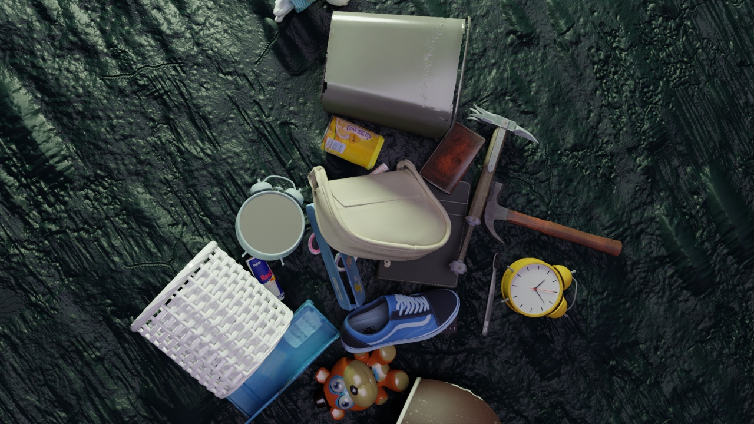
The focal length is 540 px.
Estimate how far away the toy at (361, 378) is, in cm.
100.3
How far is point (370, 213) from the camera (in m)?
0.889
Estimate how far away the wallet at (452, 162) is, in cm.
100.2
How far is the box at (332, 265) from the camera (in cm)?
98.2
